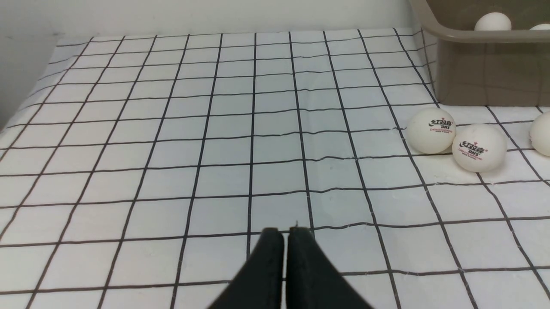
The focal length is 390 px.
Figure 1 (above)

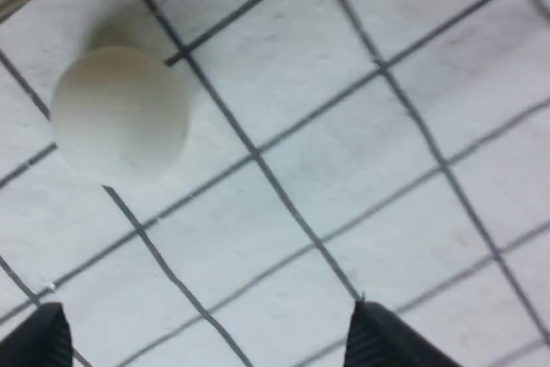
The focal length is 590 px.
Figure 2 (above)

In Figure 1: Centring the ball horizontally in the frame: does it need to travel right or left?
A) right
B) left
B
